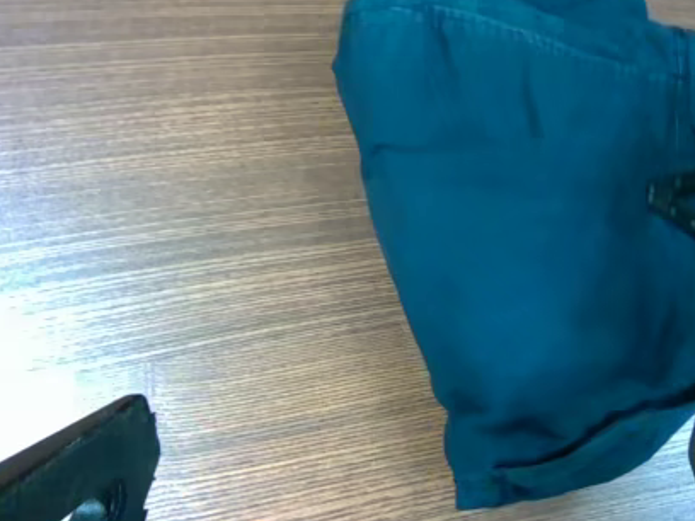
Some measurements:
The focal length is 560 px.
How far the fingers are from the navy cloth at <532, 99>? 273 mm.
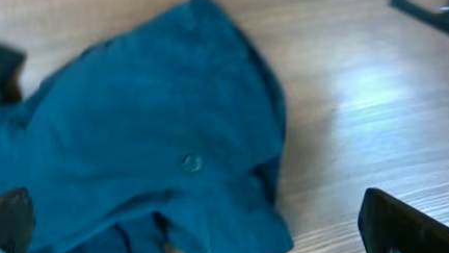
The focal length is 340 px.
How far the fingers are from the navy garment at <139, 146>? 175 mm.
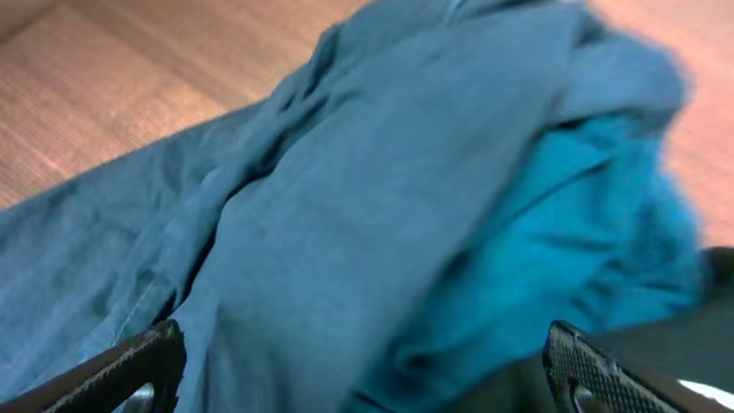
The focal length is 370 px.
How far the fingers are from the blue garment at <579, 257>? 99 mm.
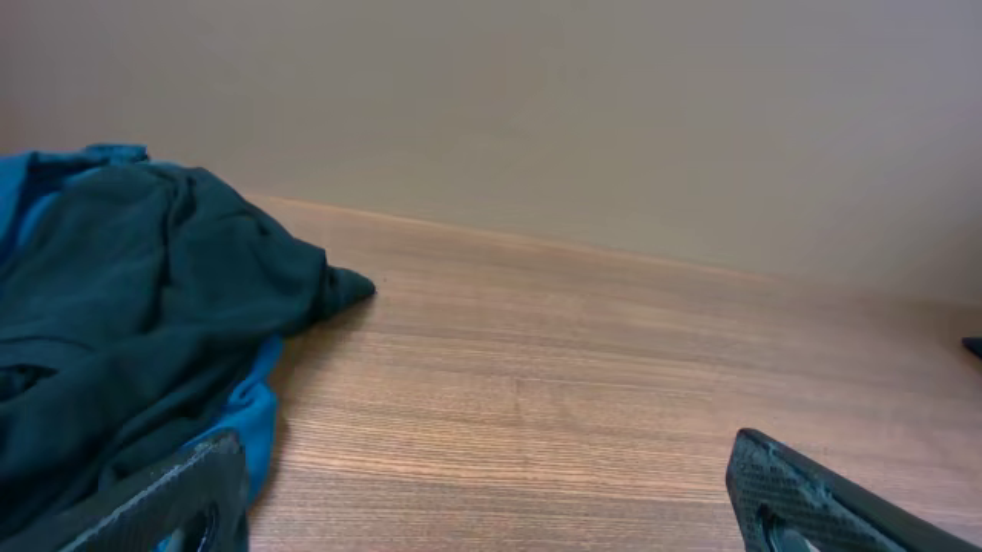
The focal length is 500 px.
How far the fingers are from the navy garment at <158, 276>? 280 mm.
